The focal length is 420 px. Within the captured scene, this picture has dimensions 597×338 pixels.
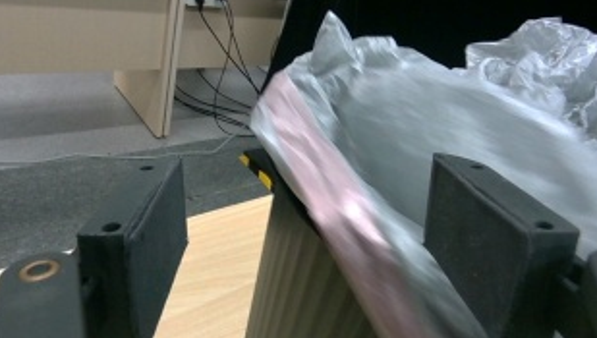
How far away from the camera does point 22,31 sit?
1261 mm

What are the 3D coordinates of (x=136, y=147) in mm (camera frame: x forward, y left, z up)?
(1716, 681, 89)

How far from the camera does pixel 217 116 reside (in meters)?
2.116

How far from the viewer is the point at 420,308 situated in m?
0.103

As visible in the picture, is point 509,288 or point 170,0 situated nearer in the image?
point 509,288

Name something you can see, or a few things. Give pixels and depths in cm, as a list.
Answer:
- ribbed bin wall (300,317): 19.9 cm

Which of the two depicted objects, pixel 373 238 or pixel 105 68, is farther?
pixel 105 68

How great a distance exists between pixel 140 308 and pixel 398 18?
1.416 m

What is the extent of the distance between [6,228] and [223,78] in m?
1.390

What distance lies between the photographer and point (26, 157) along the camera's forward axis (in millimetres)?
1481

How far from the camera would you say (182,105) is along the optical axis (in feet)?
7.002

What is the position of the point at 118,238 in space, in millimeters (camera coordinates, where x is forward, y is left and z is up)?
(68, 30, -11)

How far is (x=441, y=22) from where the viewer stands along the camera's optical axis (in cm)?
124.8

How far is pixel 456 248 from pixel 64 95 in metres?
2.183

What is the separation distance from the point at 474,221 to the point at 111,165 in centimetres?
166.8

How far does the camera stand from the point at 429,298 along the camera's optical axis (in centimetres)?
10.1

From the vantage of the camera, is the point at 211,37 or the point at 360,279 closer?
the point at 360,279

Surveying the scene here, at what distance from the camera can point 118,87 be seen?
206.2 centimetres
